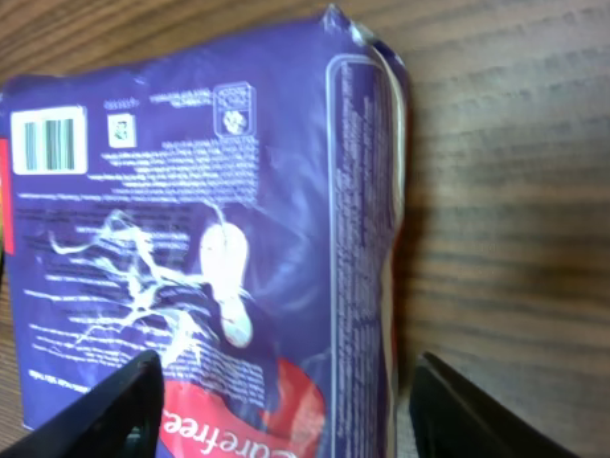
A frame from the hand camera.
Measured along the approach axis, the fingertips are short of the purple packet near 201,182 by 3.3 centimeters.
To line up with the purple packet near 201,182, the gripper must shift left.
